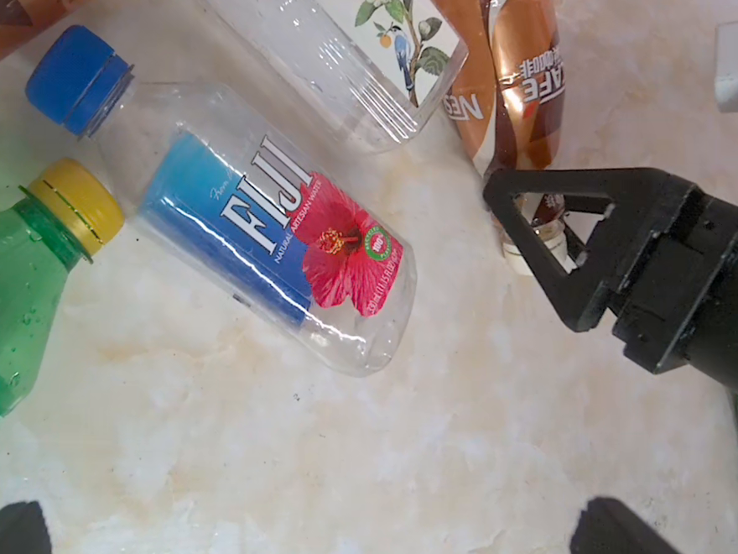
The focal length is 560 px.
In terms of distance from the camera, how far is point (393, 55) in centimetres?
21.0

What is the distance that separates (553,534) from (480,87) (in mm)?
257

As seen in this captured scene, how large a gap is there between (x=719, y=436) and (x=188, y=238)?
17.71 inches

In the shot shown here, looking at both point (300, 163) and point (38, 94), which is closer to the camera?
point (38, 94)

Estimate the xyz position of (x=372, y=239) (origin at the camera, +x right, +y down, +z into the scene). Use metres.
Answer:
(0.001, -0.015, 0.222)

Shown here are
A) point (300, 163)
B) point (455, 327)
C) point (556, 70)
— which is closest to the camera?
point (300, 163)

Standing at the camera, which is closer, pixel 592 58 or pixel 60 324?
pixel 60 324

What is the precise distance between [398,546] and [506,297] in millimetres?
138

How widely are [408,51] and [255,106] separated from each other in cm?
7.4

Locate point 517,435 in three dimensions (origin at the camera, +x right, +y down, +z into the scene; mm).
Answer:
(84, 83, 350)

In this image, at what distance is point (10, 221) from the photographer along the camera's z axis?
0.16 meters

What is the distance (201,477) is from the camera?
0.795 feet

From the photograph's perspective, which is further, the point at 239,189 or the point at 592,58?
the point at 592,58

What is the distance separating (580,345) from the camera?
37.9 centimetres

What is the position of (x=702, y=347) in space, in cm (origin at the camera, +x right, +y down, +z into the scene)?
(13.0, 2.4, 24.3)

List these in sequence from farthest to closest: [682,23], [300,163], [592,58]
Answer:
[682,23] → [592,58] → [300,163]

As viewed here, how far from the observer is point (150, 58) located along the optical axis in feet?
0.71

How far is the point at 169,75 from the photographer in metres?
0.22

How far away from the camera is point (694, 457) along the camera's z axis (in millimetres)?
456

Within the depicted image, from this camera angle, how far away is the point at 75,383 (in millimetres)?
210

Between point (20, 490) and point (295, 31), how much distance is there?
18.8 centimetres

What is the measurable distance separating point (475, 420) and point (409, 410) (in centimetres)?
4.7

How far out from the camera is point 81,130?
0.17 m
